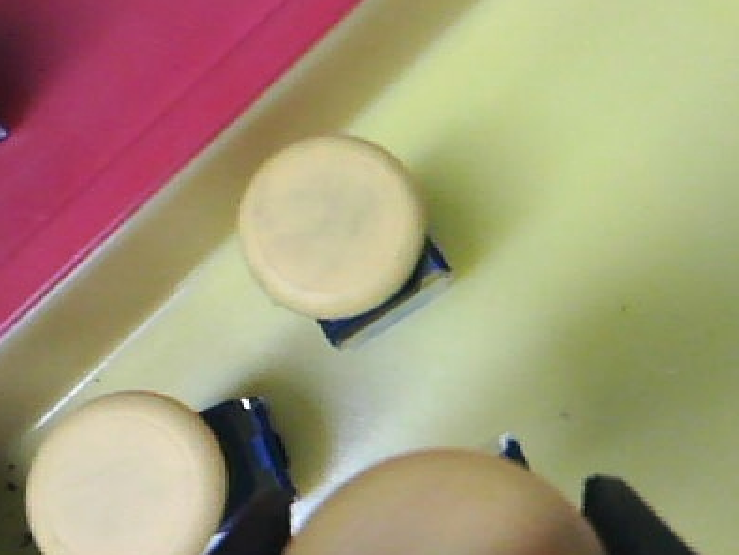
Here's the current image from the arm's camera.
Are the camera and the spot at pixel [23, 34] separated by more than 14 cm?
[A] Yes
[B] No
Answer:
[A]
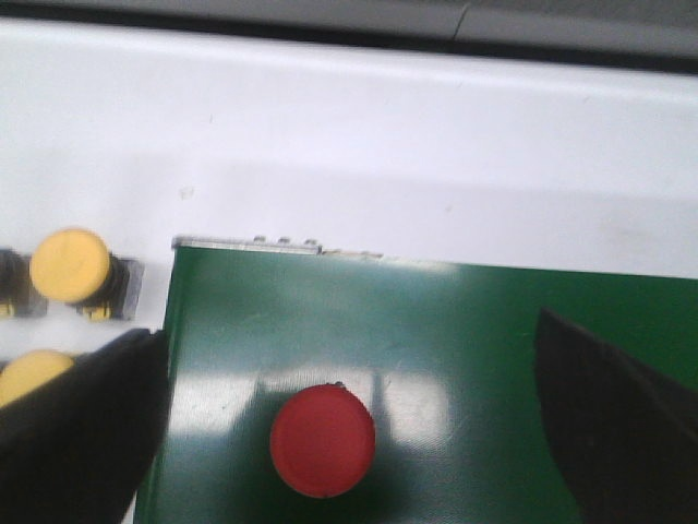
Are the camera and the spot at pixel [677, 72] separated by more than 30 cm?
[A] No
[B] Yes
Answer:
[B]
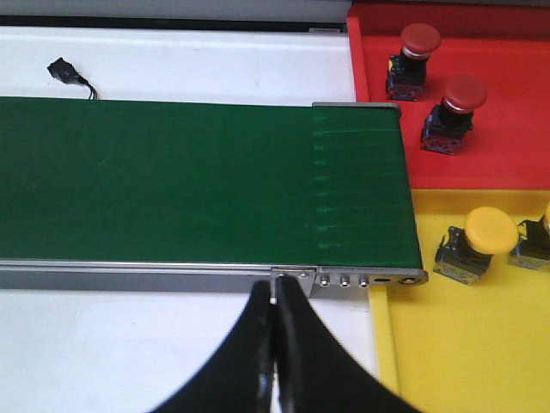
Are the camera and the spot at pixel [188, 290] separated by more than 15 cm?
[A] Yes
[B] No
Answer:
[A]
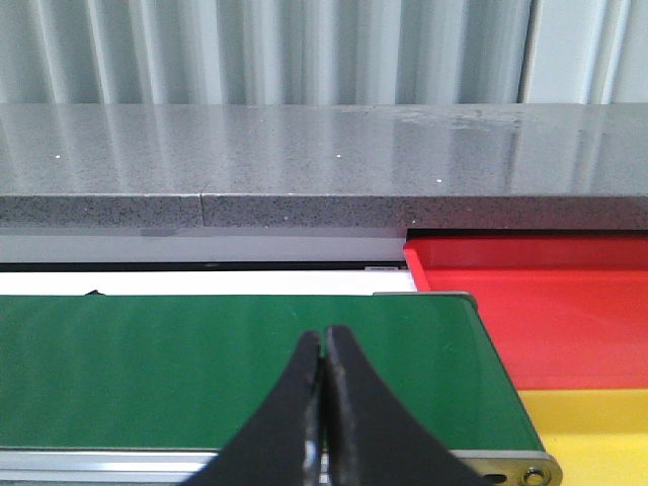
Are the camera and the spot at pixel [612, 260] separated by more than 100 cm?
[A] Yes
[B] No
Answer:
[B]
